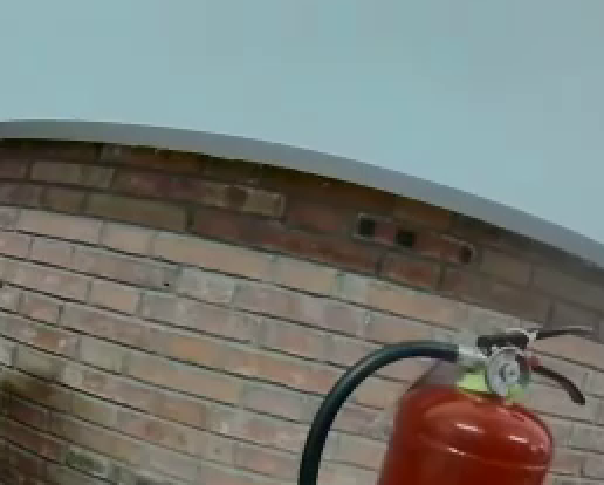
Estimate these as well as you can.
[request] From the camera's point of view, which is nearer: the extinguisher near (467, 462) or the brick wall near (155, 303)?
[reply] extinguisher
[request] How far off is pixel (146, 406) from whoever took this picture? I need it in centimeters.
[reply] 60.2
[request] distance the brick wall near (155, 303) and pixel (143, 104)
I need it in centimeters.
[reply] 35.2
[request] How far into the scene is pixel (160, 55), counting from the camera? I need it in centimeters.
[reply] 58.6
